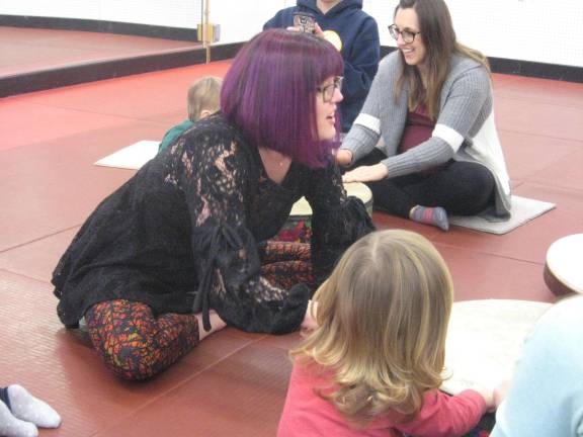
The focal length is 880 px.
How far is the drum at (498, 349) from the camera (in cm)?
182.5
